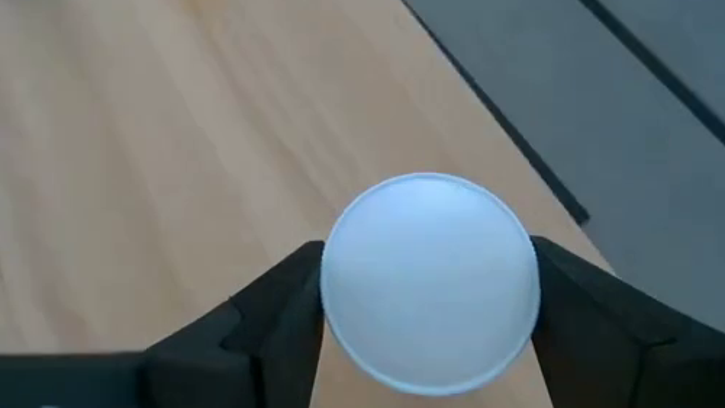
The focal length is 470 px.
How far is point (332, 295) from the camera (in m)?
0.093
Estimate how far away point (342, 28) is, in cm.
23.7
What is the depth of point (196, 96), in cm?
20.9
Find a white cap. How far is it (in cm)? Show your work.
Pixel: (429, 263)
Edge pixels: (429, 173), (429, 395)
Size in the image = 395 − 173 = 222 px
Real size ≈ 4.4 cm
Distance from the camera = focal length × real size ÷ size in the image = 470 × 4.4 ÷ 222 = 9.3 cm
